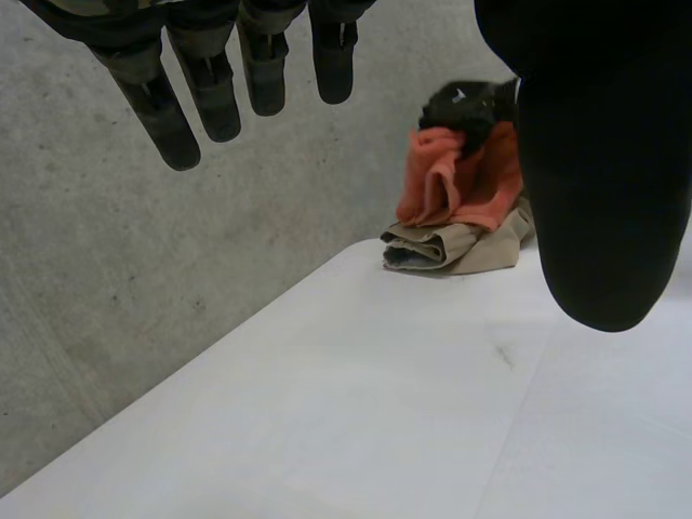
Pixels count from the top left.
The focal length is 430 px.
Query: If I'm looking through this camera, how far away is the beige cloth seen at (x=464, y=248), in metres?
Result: 0.623 m
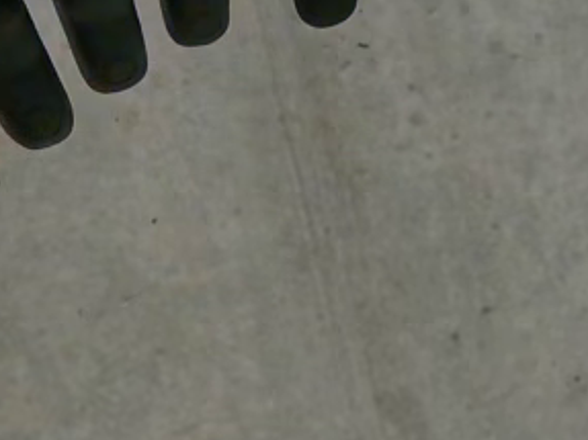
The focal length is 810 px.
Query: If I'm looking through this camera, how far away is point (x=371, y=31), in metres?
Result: 0.723 m
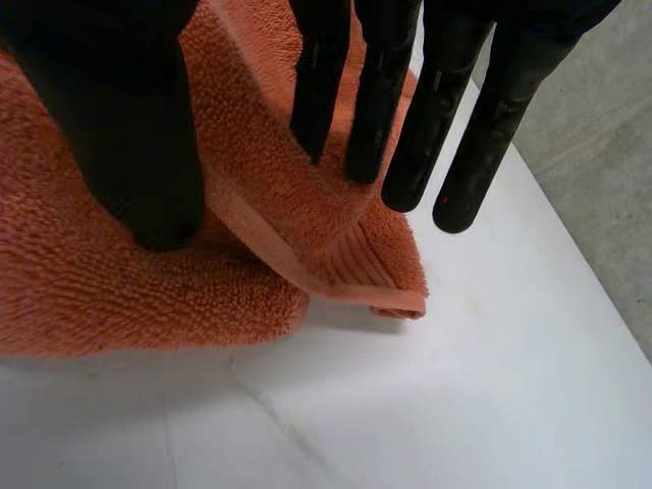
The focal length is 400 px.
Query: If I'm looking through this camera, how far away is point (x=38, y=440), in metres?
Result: 0.091 m
